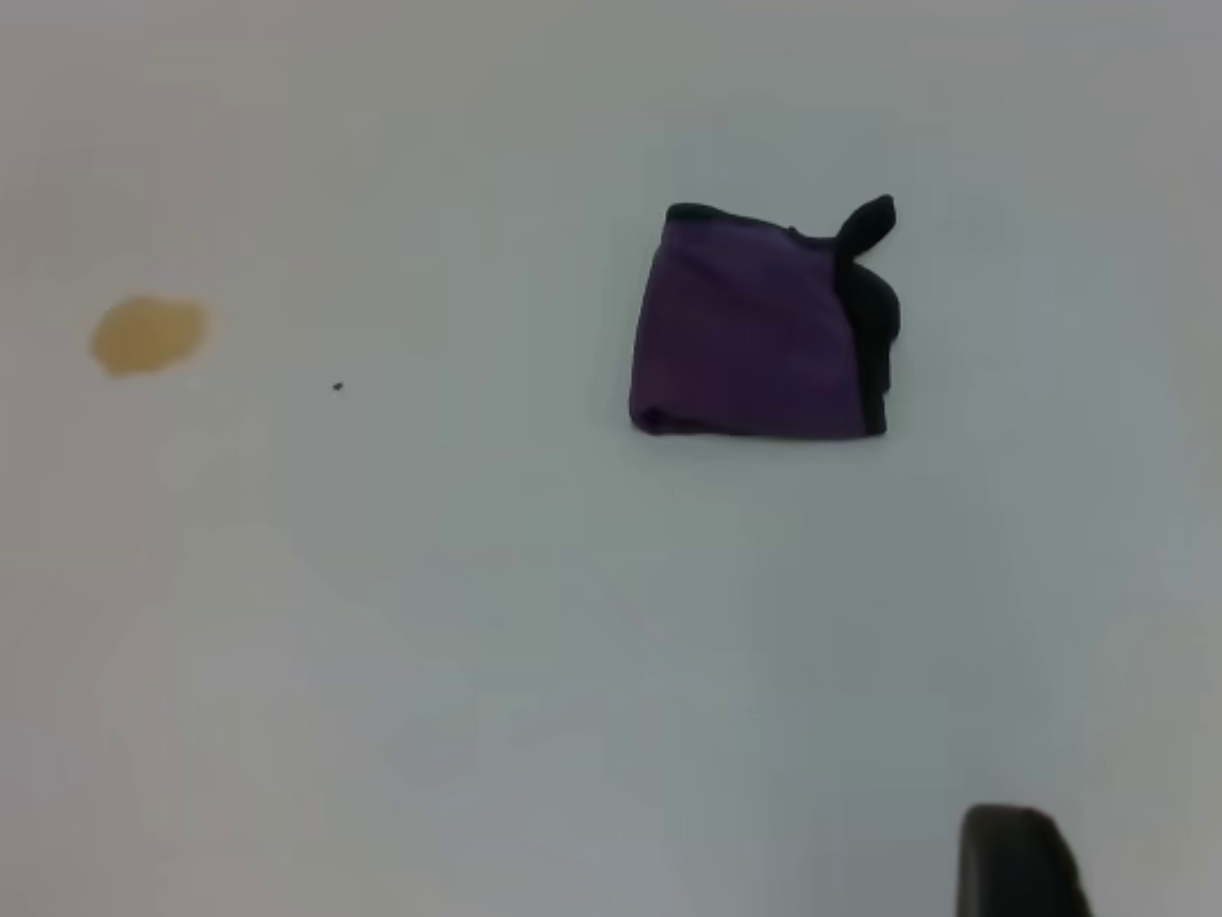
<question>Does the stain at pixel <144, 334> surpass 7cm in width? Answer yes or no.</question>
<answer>no</answer>
